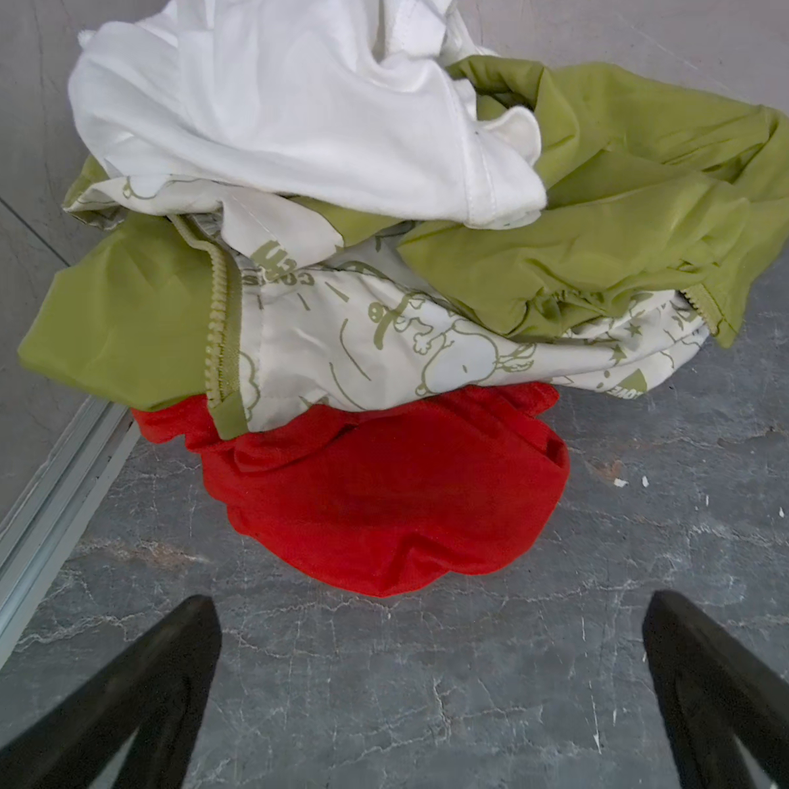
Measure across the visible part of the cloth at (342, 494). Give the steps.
Physical span ≈ 15.3 cm
Endpoints: (215, 499), (565, 486)
Span in pixels = √((565 - 215)² + (499 - 486)²) = 350 px
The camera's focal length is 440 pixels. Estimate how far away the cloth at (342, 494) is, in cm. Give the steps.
Distance from the camera = focal length · physical span / span in pixels = 440 · 15.3 / 350 = 19.2 cm
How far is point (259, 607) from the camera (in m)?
0.218
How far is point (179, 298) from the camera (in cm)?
15.8
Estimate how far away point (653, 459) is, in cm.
25.0
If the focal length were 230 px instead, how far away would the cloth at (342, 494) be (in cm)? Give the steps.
Distance from the camera = focal length · physical span / span in pixels = 230 · 15.3 / 350 = 10.1 cm
